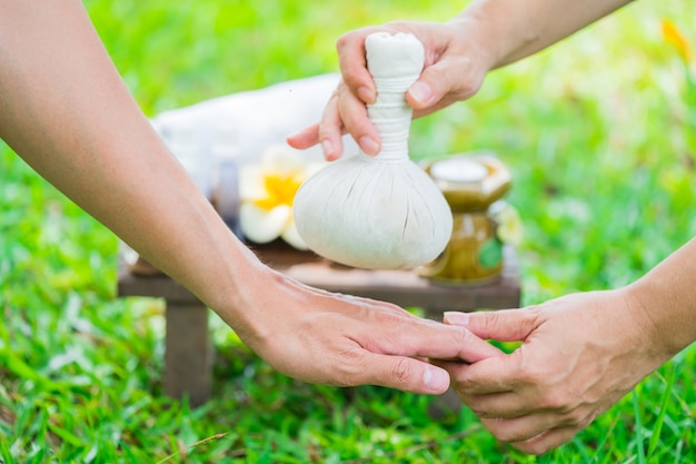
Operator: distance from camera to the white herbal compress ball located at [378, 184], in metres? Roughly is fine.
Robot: Roughly 1.08 metres.
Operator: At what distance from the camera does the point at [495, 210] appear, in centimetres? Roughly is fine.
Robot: Roughly 139 centimetres.
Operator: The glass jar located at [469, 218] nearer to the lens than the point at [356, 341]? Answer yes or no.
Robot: No.
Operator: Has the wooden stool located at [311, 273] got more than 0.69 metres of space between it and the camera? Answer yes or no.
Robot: Yes.
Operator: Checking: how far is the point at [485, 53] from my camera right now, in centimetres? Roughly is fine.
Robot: Roughly 124 centimetres.
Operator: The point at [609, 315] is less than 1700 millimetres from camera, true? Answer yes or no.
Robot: Yes.
